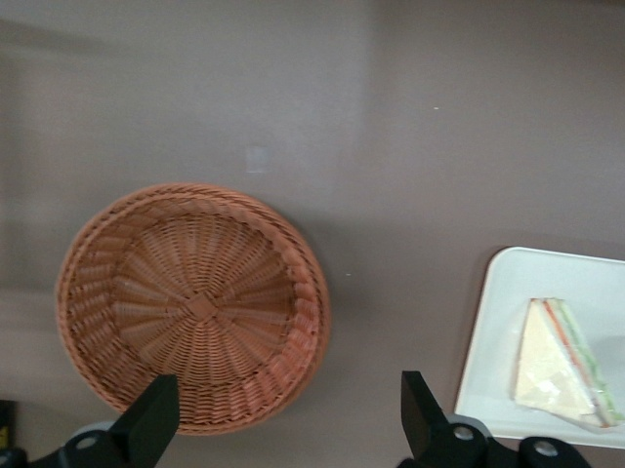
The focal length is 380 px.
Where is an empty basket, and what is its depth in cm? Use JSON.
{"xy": [190, 307], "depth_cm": 45.9}
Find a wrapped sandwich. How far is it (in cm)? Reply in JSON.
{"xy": [565, 364], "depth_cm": 43.4}
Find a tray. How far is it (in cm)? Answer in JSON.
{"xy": [488, 370], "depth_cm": 50.5}
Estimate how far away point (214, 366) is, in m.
0.473
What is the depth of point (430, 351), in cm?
49.9
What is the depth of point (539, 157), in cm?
45.8
